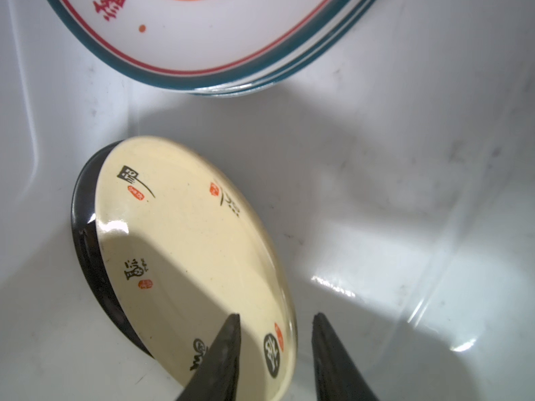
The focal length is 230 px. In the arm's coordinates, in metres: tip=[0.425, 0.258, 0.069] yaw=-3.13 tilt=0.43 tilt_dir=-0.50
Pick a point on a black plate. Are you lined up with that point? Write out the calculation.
Black plate: pixel (85, 221)
Going straight down, the gripper lands at: (279, 315)
Offset right in the picture ≈ -0.149 m
Offset up in the picture ≈ 0.016 m
Picture right, in the arm's axes = (cos(yaw), sin(yaw)) = (cos(-3.13), sin(-3.13)) = (-1.000, -0.012)
Picture up, in the arm's axes = (-sin(yaw), cos(yaw)) = (0.012, -1.000)
Move = offset right · picture right + offset up · picture up = -0.149 · (-1.000, -0.012) + 0.016 · (0.012, -1.000) = (0.149, -0.014) m
Target = tip + move = (0.425, 0.258) + (0.149, -0.014) = (0.574, 0.244) m
Length of the move = √(0.149² + (-0.014)²) = 0.150 m
Lined up (within 0.02 m)? 0.150 ≥ 0.02, so no
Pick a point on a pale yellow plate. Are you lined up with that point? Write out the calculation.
Pale yellow plate: pixel (192, 248)
Going straight down, the gripper lands at: (279, 315)
Offset right in the picture ≈ -0.066 m
Offset up in the picture ≈ 0.007 m
Picture right, in the arm's axes = (cos(yaw), sin(yaw)) = (cos(-3.13), sin(-3.13)) = (-1.000, -0.012)
Picture up, in the arm's axes = (-sin(yaw), cos(yaw)) = (0.012, -1.000)
Move = offset right · picture right + offset up · picture up = -0.066 · (-1.000, -0.012) + 0.007 · (0.012, -1.000) = (0.066, -0.006) m
Target = tip + move = (0.425, 0.258) + (0.066, -0.006) = (0.491, 0.252) m
Length of the move = √(0.066² + (-0.006)²) = 0.066 m
Lined up (within 0.02 m)? 0.066 ≥ 0.02, so no
